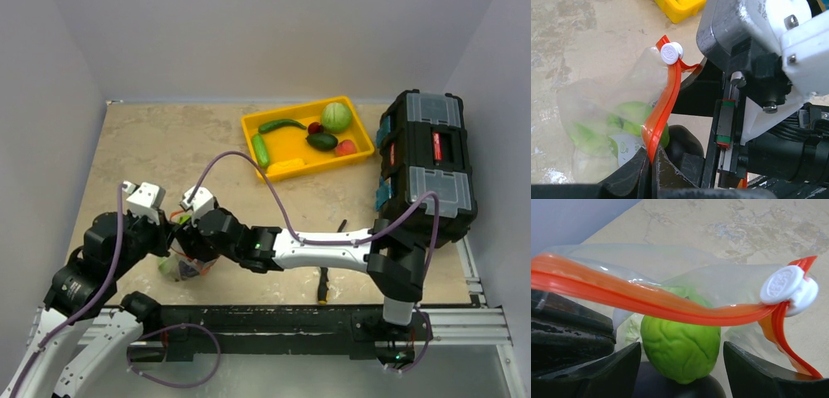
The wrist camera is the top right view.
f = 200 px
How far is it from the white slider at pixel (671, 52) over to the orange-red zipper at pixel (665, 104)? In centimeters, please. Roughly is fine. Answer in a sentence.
From the white slider at pixel (671, 52) to the orange-red zipper at pixel (665, 104) it is 4 centimeters.
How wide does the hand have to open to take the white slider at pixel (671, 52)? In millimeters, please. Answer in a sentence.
The real width of the white slider at pixel (671, 52) is roughly 17 millimeters.
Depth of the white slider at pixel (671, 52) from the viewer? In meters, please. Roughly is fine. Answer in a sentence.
The z-distance from the camera to the white slider at pixel (671, 52) is 0.15 meters.
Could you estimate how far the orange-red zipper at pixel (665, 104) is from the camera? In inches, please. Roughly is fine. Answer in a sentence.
The orange-red zipper at pixel (665, 104) is at a depth of 5 inches.
